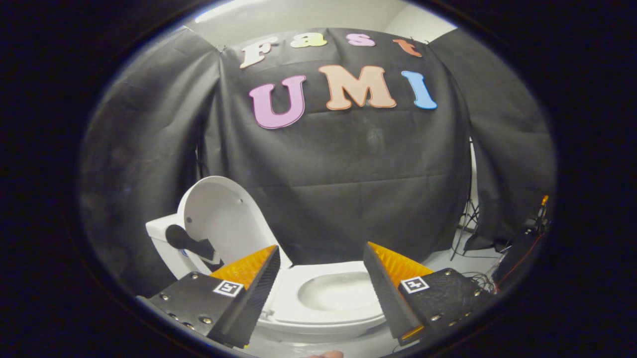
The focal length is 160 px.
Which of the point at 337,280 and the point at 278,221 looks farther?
the point at 278,221

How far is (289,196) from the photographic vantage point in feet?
2.490

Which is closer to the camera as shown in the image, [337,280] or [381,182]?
[337,280]

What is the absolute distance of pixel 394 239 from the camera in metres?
0.722

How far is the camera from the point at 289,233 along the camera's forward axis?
786mm

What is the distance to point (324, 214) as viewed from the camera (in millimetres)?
750

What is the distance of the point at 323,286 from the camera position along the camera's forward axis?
0.446 m

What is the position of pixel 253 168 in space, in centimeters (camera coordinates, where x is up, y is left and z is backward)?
(9.9, 34.7, -76.0)

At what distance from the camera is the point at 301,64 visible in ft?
2.159

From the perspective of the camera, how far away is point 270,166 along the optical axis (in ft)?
2.451

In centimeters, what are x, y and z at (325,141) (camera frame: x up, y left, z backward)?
(23.0, -1.5, -72.4)

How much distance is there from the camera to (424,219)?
70.4cm

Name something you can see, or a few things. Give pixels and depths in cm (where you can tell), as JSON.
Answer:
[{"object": "light stand leg", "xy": [464, 223]}, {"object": "white seat", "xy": [318, 303], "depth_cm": 38.3}, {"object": "white tank", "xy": [161, 233]}]

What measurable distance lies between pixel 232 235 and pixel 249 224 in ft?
0.338

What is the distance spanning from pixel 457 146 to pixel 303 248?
1067 millimetres

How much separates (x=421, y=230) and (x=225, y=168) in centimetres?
109.6

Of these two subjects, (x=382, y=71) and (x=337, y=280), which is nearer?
(x=337, y=280)

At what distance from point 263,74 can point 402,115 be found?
81.9 cm
